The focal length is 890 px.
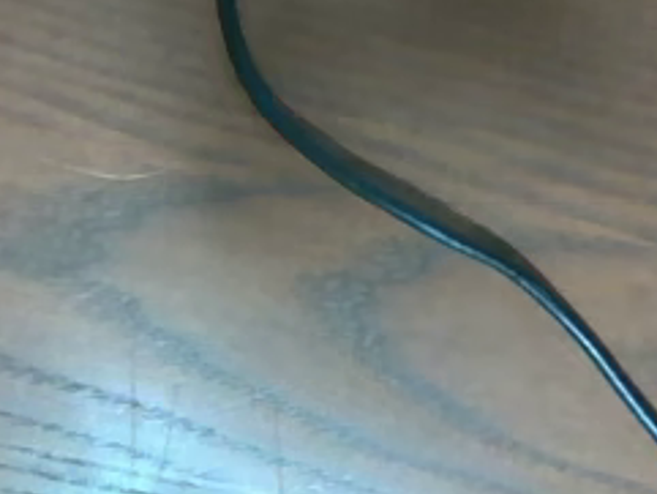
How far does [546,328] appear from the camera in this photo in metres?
0.28

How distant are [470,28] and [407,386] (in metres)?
0.12

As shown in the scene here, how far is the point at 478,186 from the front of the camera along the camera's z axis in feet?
0.93

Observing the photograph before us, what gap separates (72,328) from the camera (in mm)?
276

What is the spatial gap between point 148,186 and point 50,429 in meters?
0.08

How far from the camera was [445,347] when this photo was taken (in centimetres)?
28.3

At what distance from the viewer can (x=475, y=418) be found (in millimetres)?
284

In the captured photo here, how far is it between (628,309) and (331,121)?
112 millimetres

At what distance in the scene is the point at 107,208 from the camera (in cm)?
27.6

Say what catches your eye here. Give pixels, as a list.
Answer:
- strand (584, 337)

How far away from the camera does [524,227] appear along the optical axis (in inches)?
11.19

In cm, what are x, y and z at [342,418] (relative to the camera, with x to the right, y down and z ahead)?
(0.4, 5.3, 28.1)

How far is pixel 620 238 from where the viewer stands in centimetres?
28.6

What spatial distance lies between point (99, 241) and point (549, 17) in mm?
161

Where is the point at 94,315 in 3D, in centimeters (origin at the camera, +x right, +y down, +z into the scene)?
(-7.3, 2.1, 27.6)
